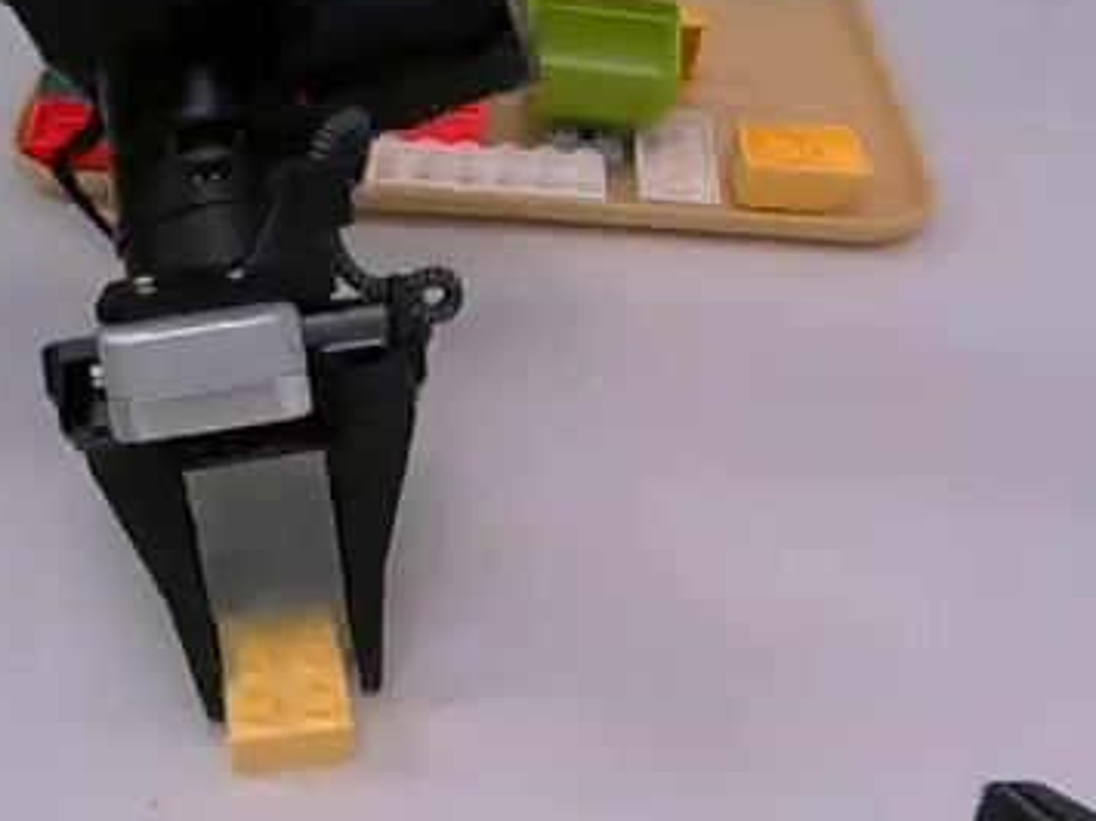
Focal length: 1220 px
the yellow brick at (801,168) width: 5.3 centimeters
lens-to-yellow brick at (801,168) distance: 47.3 centimeters
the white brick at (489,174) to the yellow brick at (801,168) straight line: 12.2 centimeters
